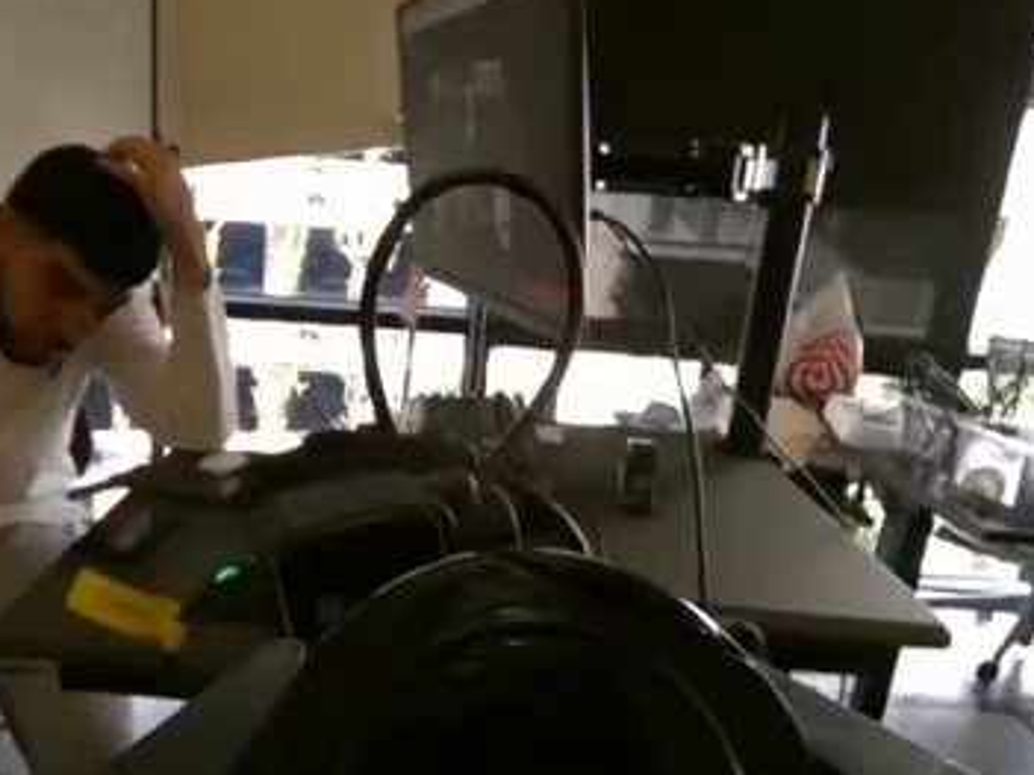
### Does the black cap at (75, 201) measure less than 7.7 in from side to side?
Yes

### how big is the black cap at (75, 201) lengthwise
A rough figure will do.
Roughly 16 cm

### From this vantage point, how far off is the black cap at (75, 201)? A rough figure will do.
Roughly 98 cm

